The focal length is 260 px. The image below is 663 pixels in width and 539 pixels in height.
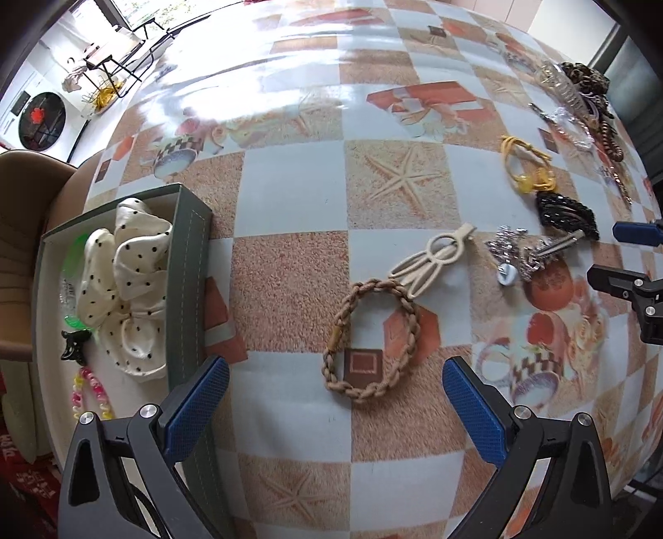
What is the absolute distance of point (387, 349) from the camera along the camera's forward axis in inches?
4.94

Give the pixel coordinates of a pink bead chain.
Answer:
(89, 394)

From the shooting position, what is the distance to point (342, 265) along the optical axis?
133 millimetres

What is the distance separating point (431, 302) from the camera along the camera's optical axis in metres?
0.13

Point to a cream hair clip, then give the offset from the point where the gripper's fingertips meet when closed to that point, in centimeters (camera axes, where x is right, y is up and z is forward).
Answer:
(432, 259), offset (5.2, 4.7, -0.3)

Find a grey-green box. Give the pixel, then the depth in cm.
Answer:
[189, 274], 11.5 cm

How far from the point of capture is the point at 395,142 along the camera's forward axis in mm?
143

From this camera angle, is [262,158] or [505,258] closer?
[505,258]

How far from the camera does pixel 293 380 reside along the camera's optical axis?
0.12 meters

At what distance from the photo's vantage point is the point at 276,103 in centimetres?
15.5

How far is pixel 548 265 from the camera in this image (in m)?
0.13

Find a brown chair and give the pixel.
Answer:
(25, 195)

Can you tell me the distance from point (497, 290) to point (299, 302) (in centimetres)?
11.2

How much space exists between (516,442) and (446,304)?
8.5 centimetres

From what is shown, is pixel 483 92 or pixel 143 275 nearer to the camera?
pixel 143 275

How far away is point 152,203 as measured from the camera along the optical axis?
0.11 m

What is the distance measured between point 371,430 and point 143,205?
6.88 inches

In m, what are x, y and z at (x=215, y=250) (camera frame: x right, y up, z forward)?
(-0.070, 0.019, 0.139)

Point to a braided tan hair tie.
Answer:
(370, 338)

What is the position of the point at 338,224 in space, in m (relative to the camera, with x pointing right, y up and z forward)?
(0.002, 0.032, 0.137)

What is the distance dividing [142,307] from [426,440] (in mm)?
167

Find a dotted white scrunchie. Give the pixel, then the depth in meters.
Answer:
[124, 286], 0.096 meters
